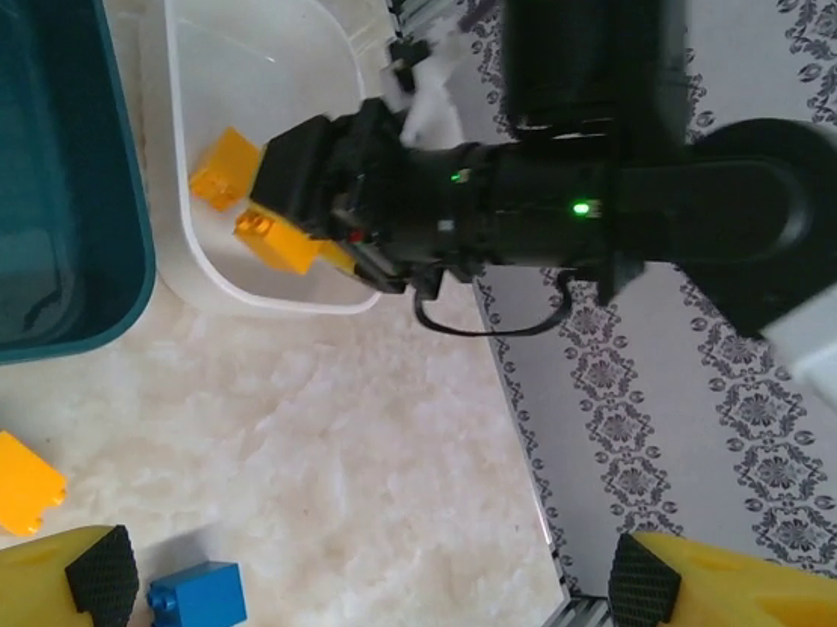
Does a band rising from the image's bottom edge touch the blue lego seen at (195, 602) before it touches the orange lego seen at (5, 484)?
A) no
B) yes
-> B
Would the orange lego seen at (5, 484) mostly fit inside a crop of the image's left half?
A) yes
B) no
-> A
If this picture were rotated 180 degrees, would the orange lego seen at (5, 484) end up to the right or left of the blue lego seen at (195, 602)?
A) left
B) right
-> B
